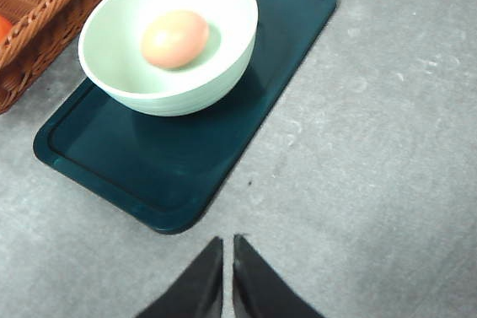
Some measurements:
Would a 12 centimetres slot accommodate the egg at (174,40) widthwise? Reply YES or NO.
YES

